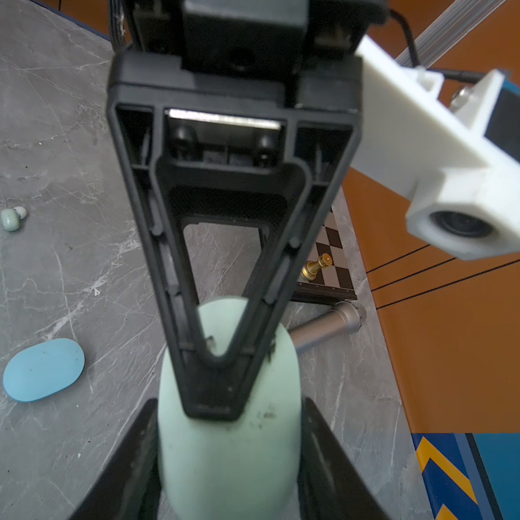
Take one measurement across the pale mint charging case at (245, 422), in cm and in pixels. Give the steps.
Physical size ≈ 3.9 cm
Edges: (157, 422), (301, 422)
Size in the image = 301 − 157 = 144 px
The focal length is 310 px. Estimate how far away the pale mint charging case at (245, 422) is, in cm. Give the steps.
Depth = focal length × physical size ÷ size in the image = 310 × 3.9 ÷ 144 = 8.4 cm
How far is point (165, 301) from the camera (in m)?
0.081
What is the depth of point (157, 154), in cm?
7.8
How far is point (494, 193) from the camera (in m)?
0.095
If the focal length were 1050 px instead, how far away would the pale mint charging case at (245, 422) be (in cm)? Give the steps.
Depth = focal length × physical size ÷ size in the image = 1050 × 3.9 ÷ 144 = 28.4 cm
